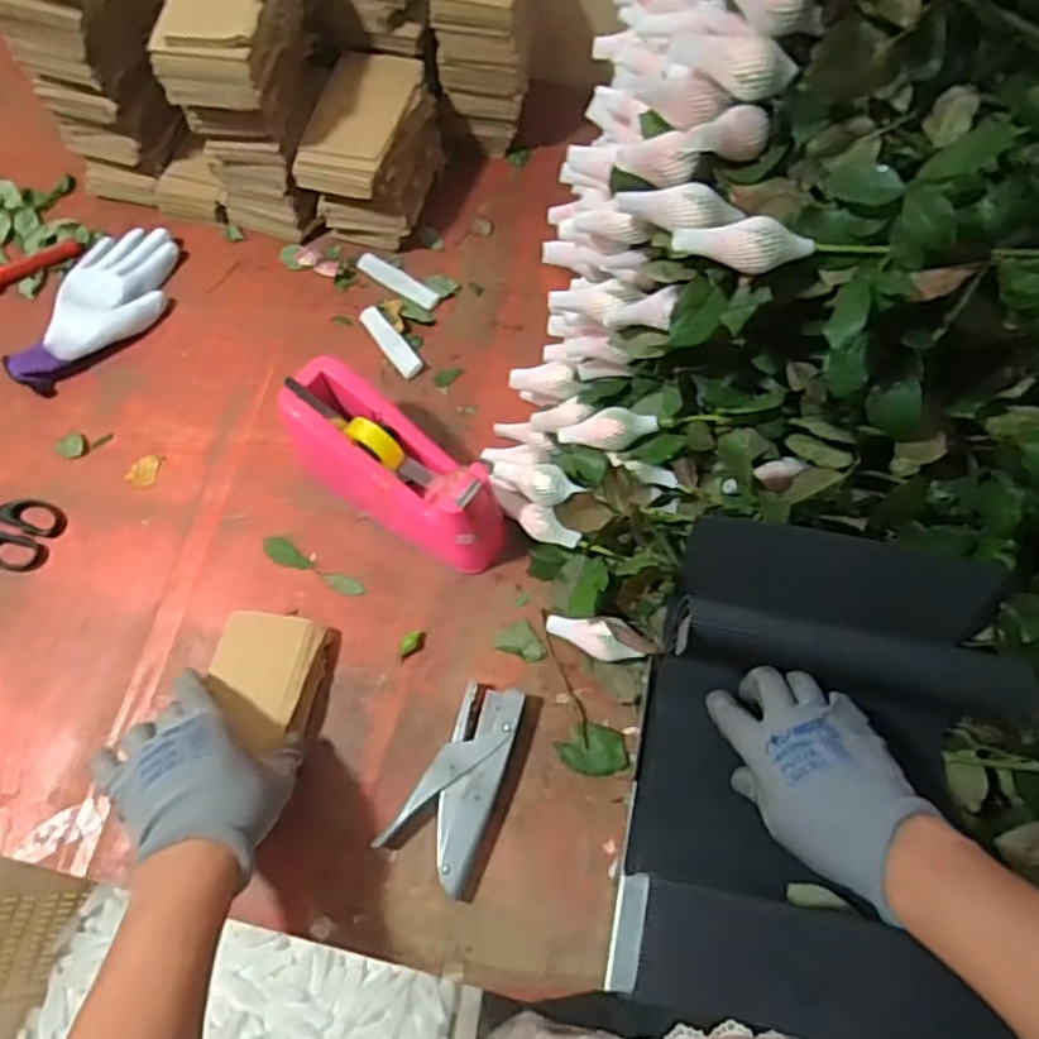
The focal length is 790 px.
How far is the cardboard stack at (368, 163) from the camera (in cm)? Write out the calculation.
Endpoints: (370, 53), (370, 248)
Physical size ≈ 19.9 cm
Size in the image = 248 - 53 = 195 px
Distance = focal length × physical size / size in the image = 790 × 19.9 / 195 = 80.6 cm
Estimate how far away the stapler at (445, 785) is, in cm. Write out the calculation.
Endpoints: (514, 689), (455, 899)
Physical size ≈ 16.8 cm
Size in the image = √((514 - 455)² + (899 - 689)²) = 218 px
Distance = focal length × physical size / size in the image = 790 × 16.8 / 218 = 60.9 cm
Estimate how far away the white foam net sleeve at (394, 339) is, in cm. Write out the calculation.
Endpoints: (364, 309), (416, 375)
Physical size ≈ 8.4 cm
Size in the image = √((416 - 364)² + (375 - 309)²) = 84 px
Distance = focal length × physical size / size in the image = 790 × 8.4 / 84 = 79.0 cm
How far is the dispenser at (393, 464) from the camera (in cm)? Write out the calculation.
Endpoints: (283, 384), (503, 552)
Physical size ≈ 23.3 cm
Size in the image = √((503 - 283)² + (552 - 384)²) = 277 px
Distance = focal length × physical size / size in the image = 790 × 23.3 / 277 = 66.5 cm
